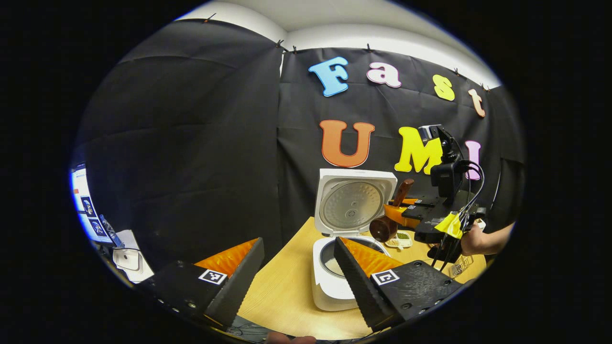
Prompt: checking depth order, the spot at pixel [368, 147] or the spot at pixel [199, 141] nearer the camera?
[A] the spot at pixel [199, 141]
[B] the spot at pixel [368, 147]
Response: A

Prompt: checking depth order, the spot at pixel [372, 197] or the spot at pixel [312, 249] nearer the camera?
[A] the spot at pixel [312, 249]
[B] the spot at pixel [372, 197]
Response: B

Prompt: checking depth order, the spot at pixel [325, 246] or the spot at pixel [209, 263] nearer the camera?
[A] the spot at pixel [325, 246]
[B] the spot at pixel [209, 263]
Response: B

Prompt: Any idea how far the spot at pixel [325, 246] is from the spot at pixel [209, 263]?
[A] 392 millimetres
[B] 238 millimetres
Response: A

